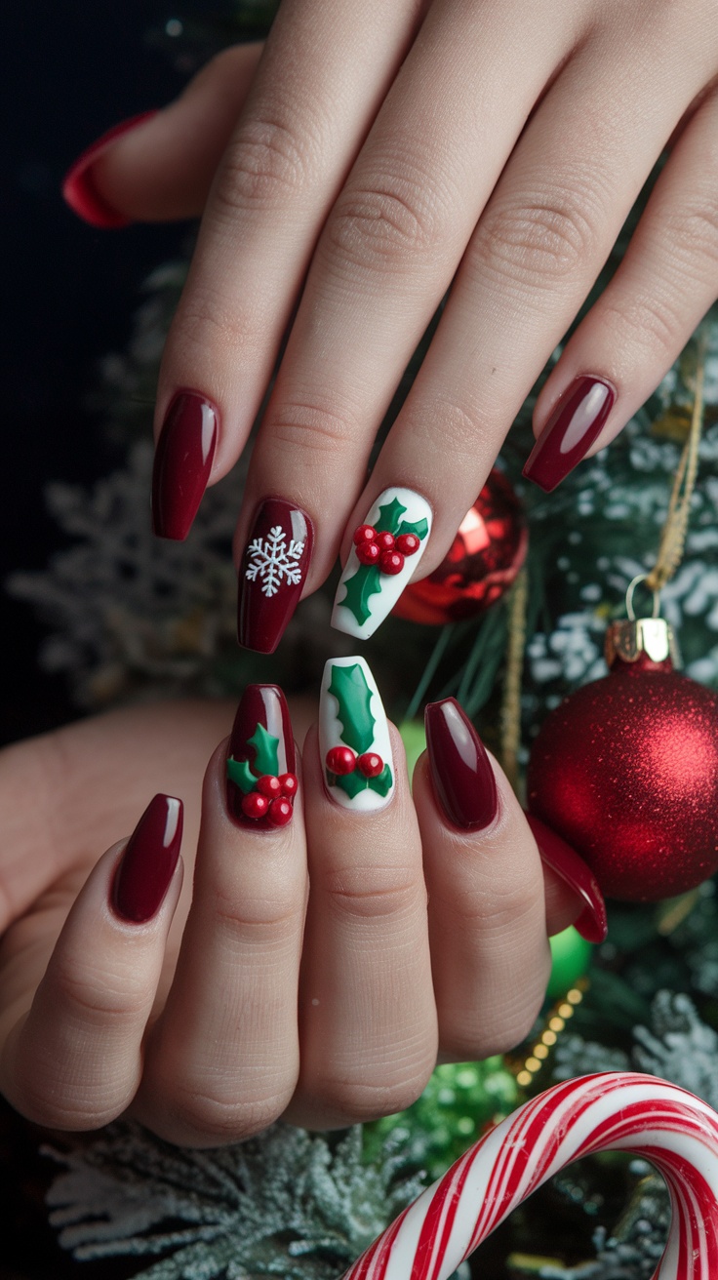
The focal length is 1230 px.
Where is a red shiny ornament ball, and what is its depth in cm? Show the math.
Location: (472, 561)
Opposite edges: (426, 622), (517, 499)
Span in pixels = sqrt((517 - 426)^2 + (622 - 499)^2) = 153 px
Actual span: about 2.8 cm
Distance from the camera = focal length * actual span / span in pixels = 1230 * 2.8 / 153 = 22.5 cm
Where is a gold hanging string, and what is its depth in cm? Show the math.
Location: (680, 493)
Opposite edges: (659, 590), (702, 340)
Span in pixels = sqrt((702 - 659)^2 + (590 - 340)^2) = 254 px
Actual span: about 4.8 cm
Distance from the camera = focal length * actual span / span in pixels = 1230 * 4.8 / 254 = 23.2 cm
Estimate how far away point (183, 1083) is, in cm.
19.1
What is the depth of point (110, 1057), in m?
0.188
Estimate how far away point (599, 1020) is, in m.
0.241
